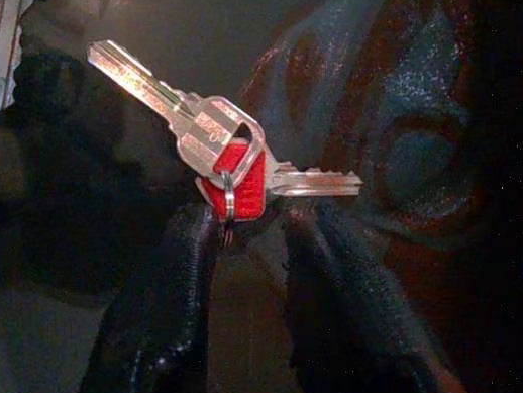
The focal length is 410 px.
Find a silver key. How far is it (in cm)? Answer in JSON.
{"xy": [204, 123], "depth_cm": 10.8}
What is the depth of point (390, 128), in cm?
13.5
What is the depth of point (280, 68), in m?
0.119
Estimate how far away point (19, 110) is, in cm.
9.6
